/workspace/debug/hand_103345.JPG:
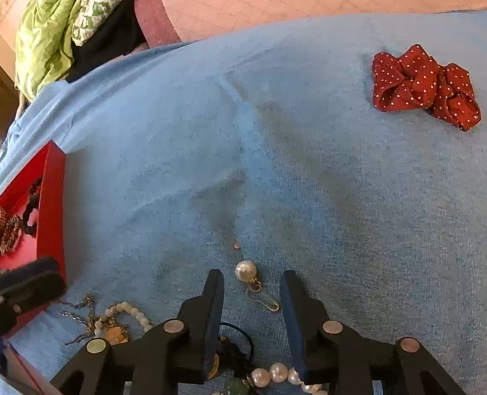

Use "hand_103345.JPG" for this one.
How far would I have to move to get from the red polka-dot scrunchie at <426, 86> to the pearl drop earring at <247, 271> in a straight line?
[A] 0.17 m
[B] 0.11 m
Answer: A
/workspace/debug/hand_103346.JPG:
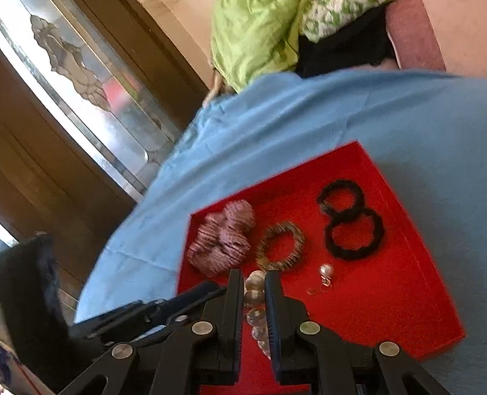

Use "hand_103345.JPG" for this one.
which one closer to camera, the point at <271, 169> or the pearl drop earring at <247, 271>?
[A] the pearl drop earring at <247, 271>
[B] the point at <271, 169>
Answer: A
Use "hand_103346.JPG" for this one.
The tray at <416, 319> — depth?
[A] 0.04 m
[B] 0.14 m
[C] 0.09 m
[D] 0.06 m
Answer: B
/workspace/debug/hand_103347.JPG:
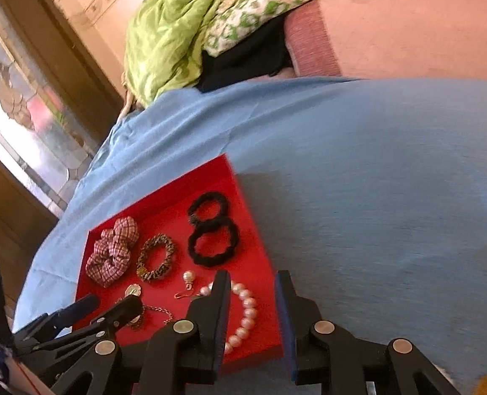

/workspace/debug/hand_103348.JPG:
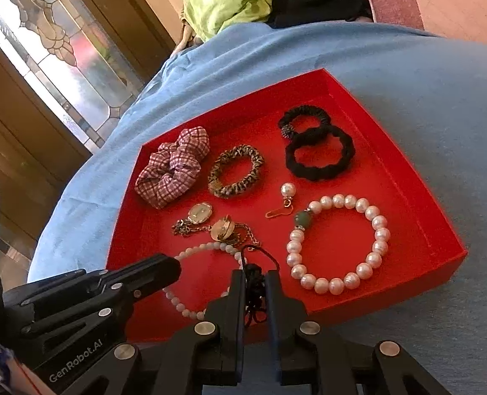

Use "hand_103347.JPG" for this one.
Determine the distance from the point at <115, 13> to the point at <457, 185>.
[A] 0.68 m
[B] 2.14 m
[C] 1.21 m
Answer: C
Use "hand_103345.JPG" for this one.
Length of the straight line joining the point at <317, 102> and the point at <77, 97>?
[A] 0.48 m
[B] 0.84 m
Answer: A
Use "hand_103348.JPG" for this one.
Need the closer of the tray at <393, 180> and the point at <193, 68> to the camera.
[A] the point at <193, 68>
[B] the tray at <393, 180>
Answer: B
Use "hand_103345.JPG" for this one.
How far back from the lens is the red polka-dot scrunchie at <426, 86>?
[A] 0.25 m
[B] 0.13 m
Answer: B
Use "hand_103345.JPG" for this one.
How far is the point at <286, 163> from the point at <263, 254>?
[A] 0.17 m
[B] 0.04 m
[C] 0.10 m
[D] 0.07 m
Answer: D
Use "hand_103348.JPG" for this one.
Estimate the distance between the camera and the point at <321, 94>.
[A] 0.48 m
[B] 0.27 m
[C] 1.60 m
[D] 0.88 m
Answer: B
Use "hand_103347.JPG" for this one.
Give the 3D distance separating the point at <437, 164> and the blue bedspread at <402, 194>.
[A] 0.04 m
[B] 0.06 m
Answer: B
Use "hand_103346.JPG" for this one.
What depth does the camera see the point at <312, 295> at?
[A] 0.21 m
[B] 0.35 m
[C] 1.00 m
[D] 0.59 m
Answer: A
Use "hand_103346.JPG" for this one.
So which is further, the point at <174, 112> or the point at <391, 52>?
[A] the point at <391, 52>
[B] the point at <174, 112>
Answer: B
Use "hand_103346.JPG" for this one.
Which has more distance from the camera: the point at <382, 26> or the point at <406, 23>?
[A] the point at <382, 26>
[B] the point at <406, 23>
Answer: A
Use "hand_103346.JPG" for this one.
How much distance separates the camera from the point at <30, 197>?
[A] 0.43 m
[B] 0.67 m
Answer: B
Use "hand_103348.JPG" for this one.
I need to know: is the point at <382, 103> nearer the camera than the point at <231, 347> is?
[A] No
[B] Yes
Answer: A
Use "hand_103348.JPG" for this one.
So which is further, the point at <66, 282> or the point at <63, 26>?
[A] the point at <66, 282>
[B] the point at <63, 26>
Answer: B
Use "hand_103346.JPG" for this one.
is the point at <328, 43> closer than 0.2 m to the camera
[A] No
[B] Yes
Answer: A
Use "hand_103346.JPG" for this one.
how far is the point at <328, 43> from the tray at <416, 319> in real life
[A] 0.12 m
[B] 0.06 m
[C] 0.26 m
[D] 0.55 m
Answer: D
